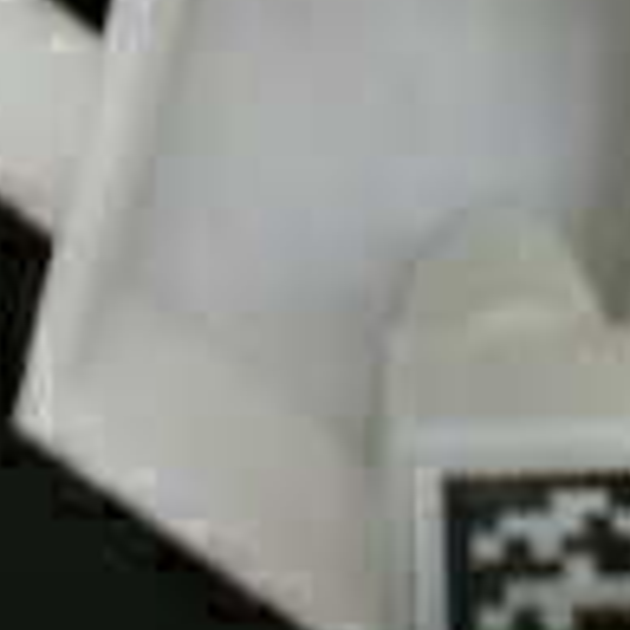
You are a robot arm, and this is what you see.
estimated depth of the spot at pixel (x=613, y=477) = 9.5cm
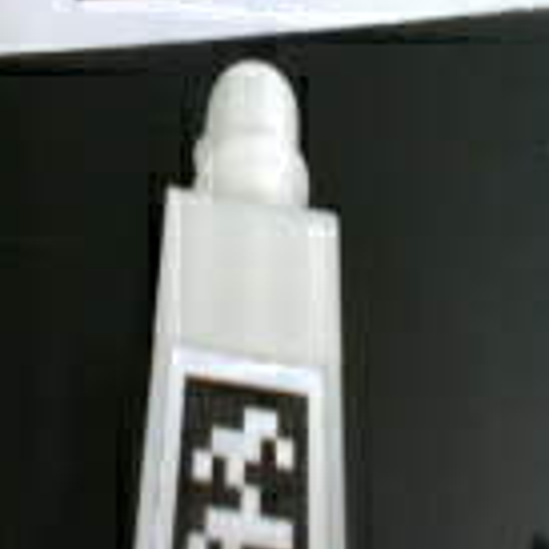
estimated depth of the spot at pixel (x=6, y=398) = 12.8cm
